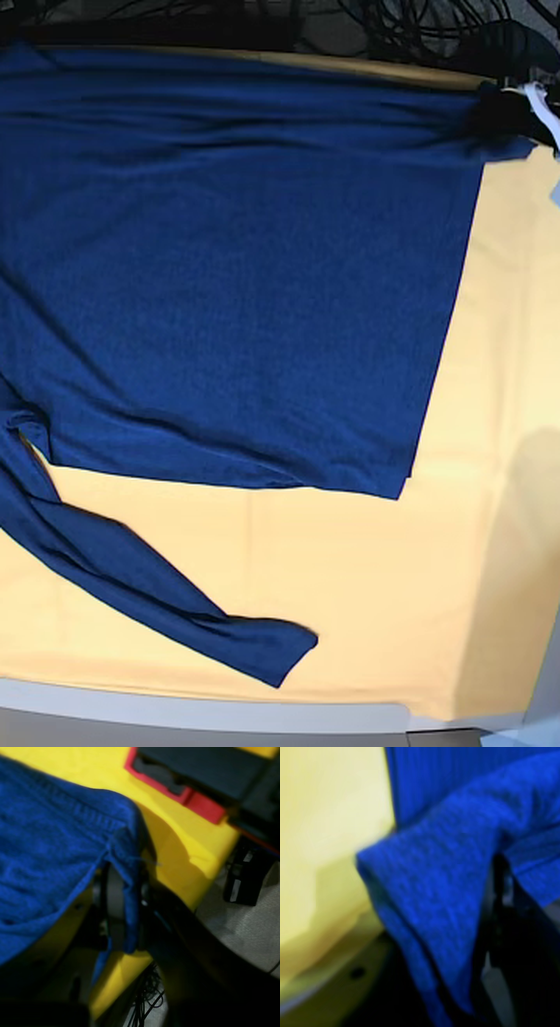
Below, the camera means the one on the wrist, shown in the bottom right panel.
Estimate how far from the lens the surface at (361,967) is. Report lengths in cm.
Approx. 7.4 cm

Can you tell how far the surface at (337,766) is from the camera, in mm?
Approx. 102 mm

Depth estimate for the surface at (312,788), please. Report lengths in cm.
Approx. 10.2 cm

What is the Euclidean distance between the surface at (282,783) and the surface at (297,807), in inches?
Approx. 0.3 in

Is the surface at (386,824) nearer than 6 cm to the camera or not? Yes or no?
No

